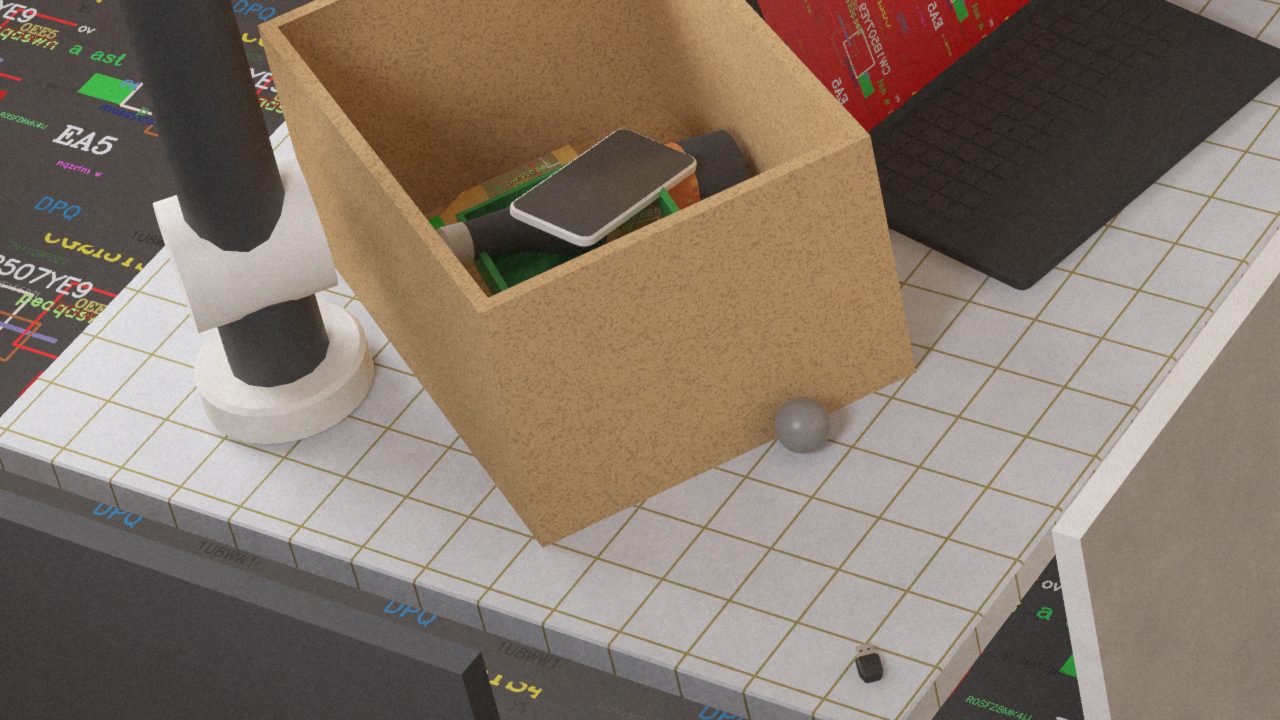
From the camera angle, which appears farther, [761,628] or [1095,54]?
[1095,54]

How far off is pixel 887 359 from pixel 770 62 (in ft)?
0.743

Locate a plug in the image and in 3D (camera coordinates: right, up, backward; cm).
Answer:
(868,663), at (15.3, -20.3, -332.3)

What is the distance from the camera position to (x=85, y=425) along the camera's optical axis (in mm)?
3669

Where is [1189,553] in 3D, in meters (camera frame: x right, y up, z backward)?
(0.348, -0.123, -3.148)

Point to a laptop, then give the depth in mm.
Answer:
(1022, 110), 3725 mm

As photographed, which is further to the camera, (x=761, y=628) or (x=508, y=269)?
(x=508, y=269)

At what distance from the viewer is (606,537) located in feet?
11.401

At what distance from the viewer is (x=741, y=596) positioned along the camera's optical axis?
3.406 meters

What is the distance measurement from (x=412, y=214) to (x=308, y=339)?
0.207m

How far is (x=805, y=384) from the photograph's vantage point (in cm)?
350.4

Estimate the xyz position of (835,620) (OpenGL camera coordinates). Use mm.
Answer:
(133, -177, -3371)

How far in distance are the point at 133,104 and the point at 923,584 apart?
81.60 inches

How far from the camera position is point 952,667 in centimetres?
333.2

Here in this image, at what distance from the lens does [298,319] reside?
3581 mm

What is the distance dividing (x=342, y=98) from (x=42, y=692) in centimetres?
74.0

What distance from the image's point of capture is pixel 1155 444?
3.065 meters

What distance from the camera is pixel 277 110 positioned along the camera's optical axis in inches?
205.53
